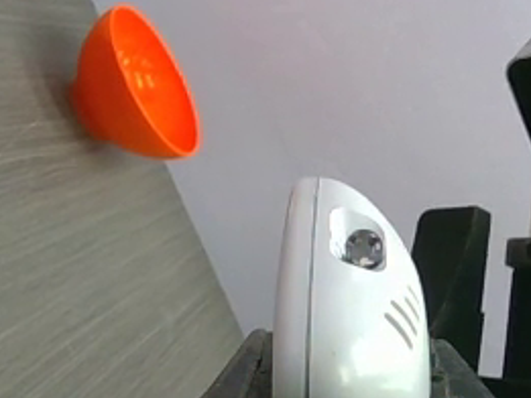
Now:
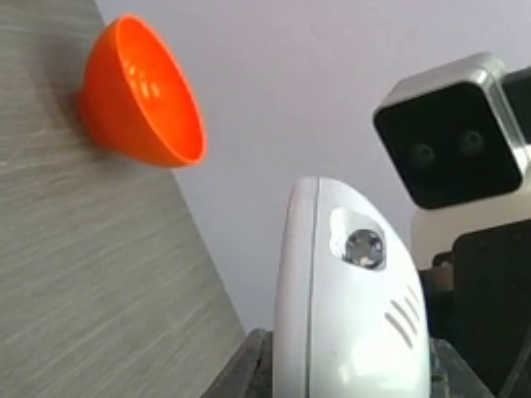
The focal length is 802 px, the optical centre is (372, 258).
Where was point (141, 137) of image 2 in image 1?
[135, 128]
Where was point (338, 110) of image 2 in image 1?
[341, 101]
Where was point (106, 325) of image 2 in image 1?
[101, 319]
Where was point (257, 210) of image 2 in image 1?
[251, 202]
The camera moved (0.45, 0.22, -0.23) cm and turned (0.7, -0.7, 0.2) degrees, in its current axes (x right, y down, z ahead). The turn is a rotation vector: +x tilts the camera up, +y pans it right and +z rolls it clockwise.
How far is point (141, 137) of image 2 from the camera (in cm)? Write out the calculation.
In image 1: (135, 128)
Lens distortion: small
Without the rotation = (135, 128) rotated by (-0.7, 0.7, -0.2) degrees = (146, 139)
Shift in x = 146 - 141 = 5 px, too small to triangulate
Depth by eye ≈ 53.3 cm
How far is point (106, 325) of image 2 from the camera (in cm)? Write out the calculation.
In image 1: (101, 319)
Lens distortion: small
Without the rotation = (101, 319) rotated by (-0.7, 0.7, -0.2) degrees = (112, 330)
Shift in x = 112 - 106 = 6 px, too small to triangulate
Depth by eye ≈ 48.5 cm
